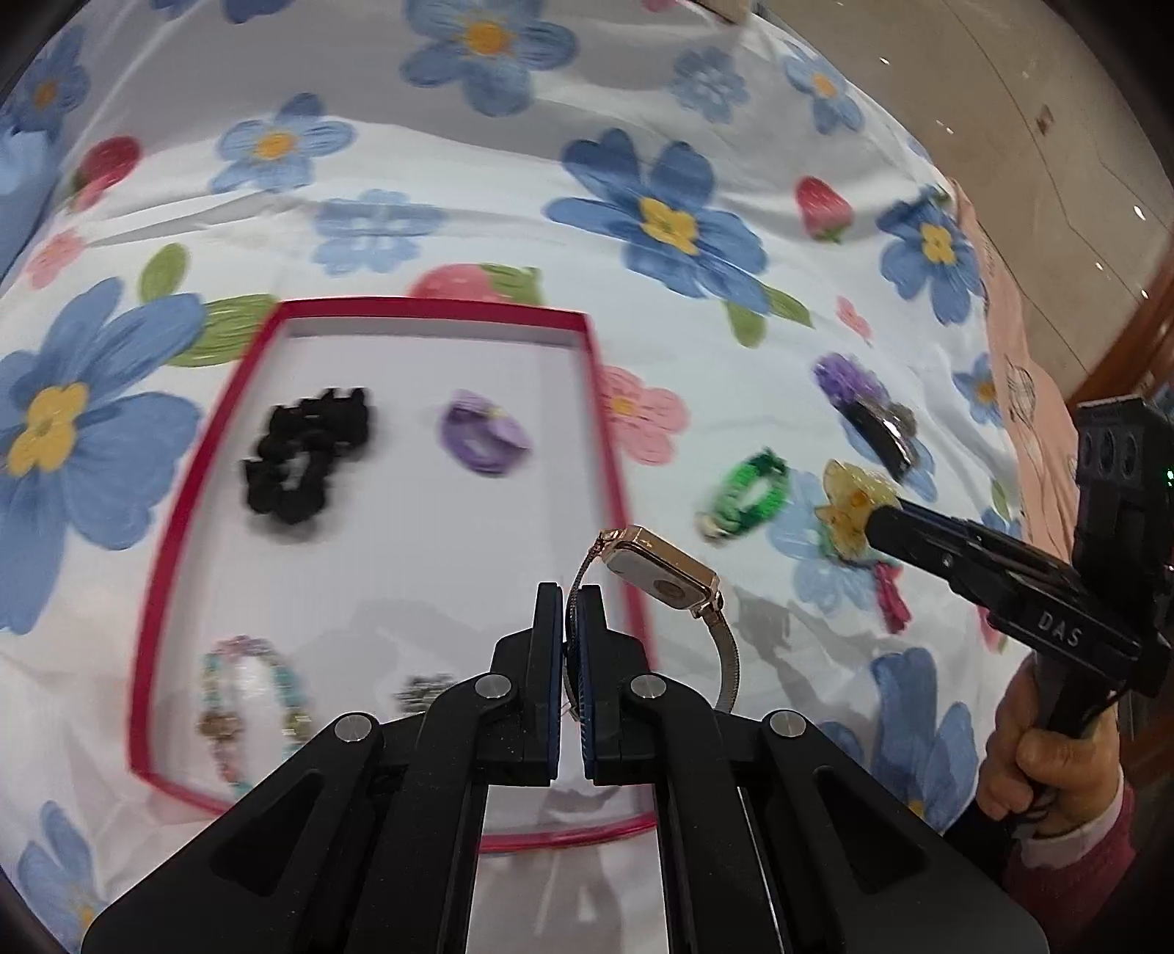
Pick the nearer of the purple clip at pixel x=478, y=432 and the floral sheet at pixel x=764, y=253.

the purple clip

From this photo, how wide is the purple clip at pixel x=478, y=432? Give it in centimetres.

approximately 4.8 cm

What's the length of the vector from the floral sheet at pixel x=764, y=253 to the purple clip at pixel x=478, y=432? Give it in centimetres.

approximately 47.9 cm

